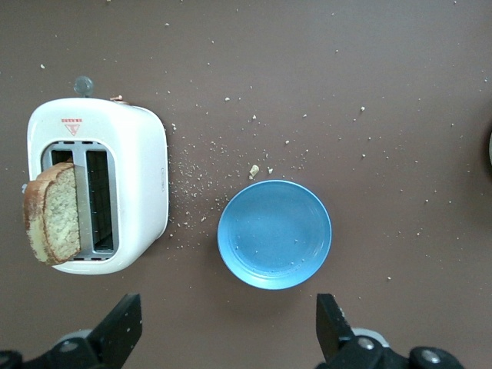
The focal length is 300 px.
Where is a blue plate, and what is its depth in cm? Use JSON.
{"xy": [274, 236], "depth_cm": 53.8}
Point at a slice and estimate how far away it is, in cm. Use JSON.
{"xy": [50, 196], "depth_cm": 30.9}
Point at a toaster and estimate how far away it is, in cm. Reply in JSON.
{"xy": [113, 140], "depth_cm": 35.0}
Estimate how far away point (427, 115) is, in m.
0.511
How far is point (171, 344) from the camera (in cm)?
57.6
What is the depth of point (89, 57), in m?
0.485
